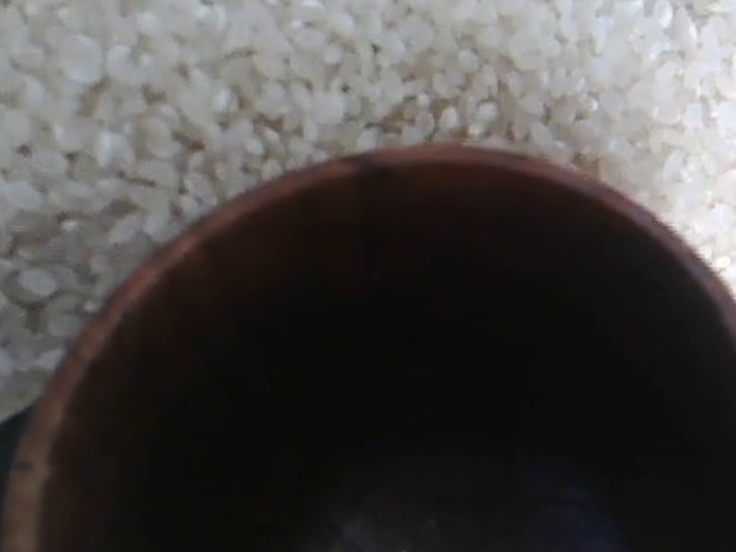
- what is distance between the spot at pixel (689, 26) and the rice located at (317, 0)
- The straight-line distance between the spot at pixel (689, 26) and the rice located at (317, 0) is 64 mm.
- Estimate depth: the spot at pixel (109, 21).
- The distance between the lens and the spot at pixel (109, 21) is 108 mm.
- Is the spot at pixel (711, 124) or is the spot at pixel (22, 318) the farther one from the camera?
- Of the spot at pixel (711, 124) and the spot at pixel (22, 318), the one farther from the camera is the spot at pixel (711, 124).
- Estimate how far from the lens the rice located at (317, 0) is.
- Seen from the camera, the rice located at (317, 0) lies at a depth of 114 mm.
- What depth would a depth sensor at the camera report for the spot at pixel (689, 26)?
- The distance between the lens and the spot at pixel (689, 26) is 133 mm.
